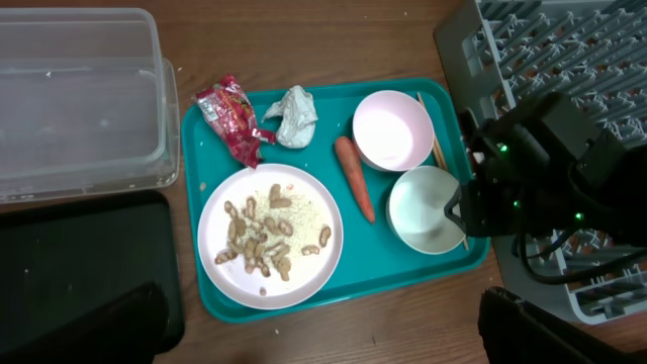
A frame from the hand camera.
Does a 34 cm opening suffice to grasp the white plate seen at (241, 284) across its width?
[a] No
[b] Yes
b
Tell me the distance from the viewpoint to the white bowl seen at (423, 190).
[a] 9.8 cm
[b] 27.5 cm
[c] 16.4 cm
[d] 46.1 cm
d
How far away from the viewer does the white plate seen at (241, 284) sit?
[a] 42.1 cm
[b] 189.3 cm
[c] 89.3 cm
a
